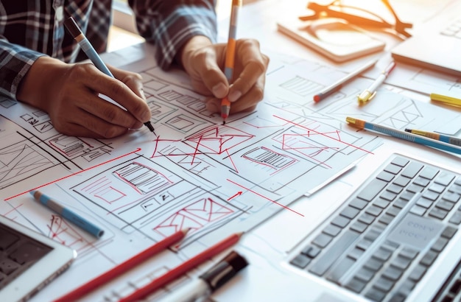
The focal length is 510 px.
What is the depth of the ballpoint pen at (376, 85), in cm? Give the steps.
Edge pixels: (395, 65), (358, 103)
Real span across the view: about 9.4 cm
Apparent span = sqrt((395 - 358)^2 + (103 - 65)^2) = 53 px
Distance from the camera = focal length * real span / apparent span = 510 * 9.4 / 53 = 90.5 cm
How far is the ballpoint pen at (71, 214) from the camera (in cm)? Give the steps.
Edge pixels: (30, 192), (102, 235)
Real span across the view: about 9.3 cm
Apparent span = sqrt((102 - 30)^2 + (235 - 192)^2) = 84 px
Distance from the camera = focal length * real span / apparent span = 510 * 9.3 / 84 = 56.5 cm
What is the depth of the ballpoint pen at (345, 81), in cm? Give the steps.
Edge pixels: (313, 100), (377, 59)
Real span across the view: about 13.5 cm
Apparent span = sqrt((377 - 313)^2 + (100 - 59)^2) = 76 px
Distance from the camera = focal length * real span / apparent span = 510 * 13.5 / 76 = 90.6 cm
